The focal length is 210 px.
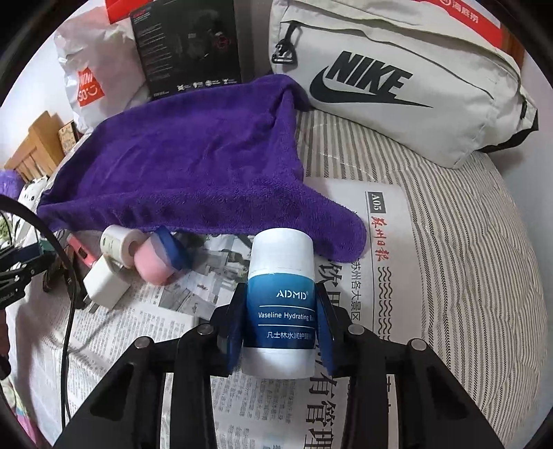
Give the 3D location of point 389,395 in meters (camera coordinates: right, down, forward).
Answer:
(0.064, 0.095, 0.087)

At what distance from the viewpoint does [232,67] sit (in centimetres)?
28.1

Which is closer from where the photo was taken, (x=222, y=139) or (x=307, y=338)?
(x=307, y=338)

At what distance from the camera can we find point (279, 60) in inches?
8.10

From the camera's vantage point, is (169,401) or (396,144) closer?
(169,401)

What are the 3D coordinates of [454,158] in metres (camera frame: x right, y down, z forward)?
(0.209, -0.091, 0.180)

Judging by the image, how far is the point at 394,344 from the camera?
65 millimetres

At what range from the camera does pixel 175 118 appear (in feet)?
0.816

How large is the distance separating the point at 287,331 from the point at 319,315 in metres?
0.017

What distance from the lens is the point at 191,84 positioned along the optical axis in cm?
30.8

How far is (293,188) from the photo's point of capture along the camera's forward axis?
11.8 cm

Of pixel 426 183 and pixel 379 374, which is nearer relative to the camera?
pixel 379 374

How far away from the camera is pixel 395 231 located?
14.0 centimetres

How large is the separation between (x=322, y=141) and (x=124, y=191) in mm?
220

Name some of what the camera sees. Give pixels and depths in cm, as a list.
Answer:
- striped cover [459,221]: 15.4 cm
- ADMD bottle [281,307]: 8.5 cm
- grey Nike bag [407,83]: 14.9 cm

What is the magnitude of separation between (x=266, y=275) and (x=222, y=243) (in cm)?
6.6

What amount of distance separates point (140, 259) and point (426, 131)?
294 mm

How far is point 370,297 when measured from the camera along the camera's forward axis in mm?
121
